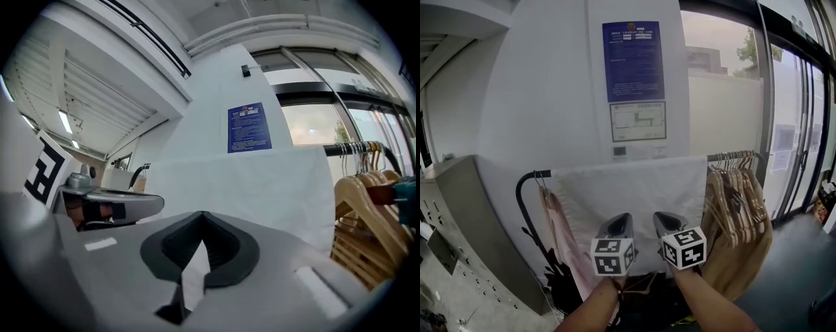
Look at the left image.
| camera-to-surface at (147, 82) distance (inches) | 28.2 |
| camera-to-surface at (122, 134) distance (inches) | 83.5 |
| camera-to-surface at (255, 112) distance (inches) | 26.4 |
| camera-to-surface at (134, 112) distance (inches) | 55.2 |
| camera-to-surface at (127, 88) distance (inches) | 28.9 |
| camera-to-surface at (205, 102) distance (inches) | 40.7 |
| distance from camera to the surface at (215, 80) (inches) | 43.4 |
| direct distance the surface at (134, 112)–the surface at (215, 80) (inches) | 57.6 |
